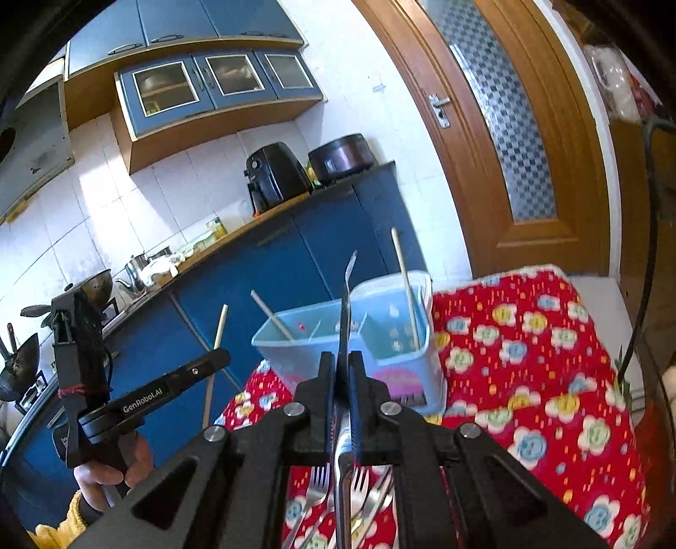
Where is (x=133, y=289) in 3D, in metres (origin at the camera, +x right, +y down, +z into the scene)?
(-0.822, -0.017, 0.796)

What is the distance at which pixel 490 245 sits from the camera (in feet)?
3.941

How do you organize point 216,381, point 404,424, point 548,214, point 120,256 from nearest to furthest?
point 404,424 < point 216,381 < point 120,256 < point 548,214

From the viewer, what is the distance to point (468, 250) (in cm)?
130.5

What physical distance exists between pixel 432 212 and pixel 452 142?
0.431 metres

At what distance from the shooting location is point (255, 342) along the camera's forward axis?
0.283 meters

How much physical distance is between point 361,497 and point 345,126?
1.610 meters

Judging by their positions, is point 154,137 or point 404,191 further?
point 404,191

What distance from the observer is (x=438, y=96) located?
2.932 ft

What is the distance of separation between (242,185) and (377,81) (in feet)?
3.020

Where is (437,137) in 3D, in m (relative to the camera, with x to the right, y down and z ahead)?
(0.480, -0.766, 1.037)

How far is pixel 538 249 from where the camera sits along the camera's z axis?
1021mm

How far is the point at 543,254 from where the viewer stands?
3.342 ft

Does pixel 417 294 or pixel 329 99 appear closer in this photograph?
pixel 417 294

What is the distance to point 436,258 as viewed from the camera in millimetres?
1492

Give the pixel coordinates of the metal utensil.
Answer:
(345, 304)

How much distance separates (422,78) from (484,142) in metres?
0.430

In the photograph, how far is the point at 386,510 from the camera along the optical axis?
173 millimetres
